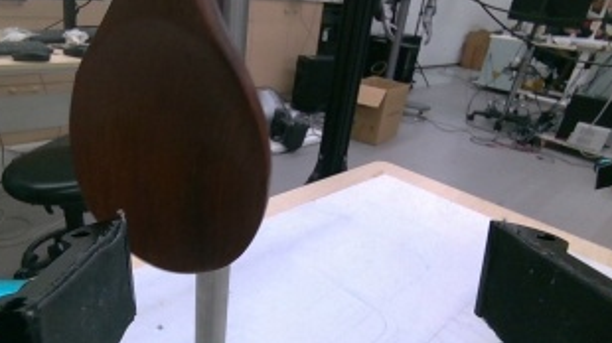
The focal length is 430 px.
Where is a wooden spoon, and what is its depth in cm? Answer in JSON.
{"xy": [168, 121], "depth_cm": 12.9}
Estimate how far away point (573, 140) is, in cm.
322.0
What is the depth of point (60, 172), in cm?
113.0
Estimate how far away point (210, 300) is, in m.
0.241
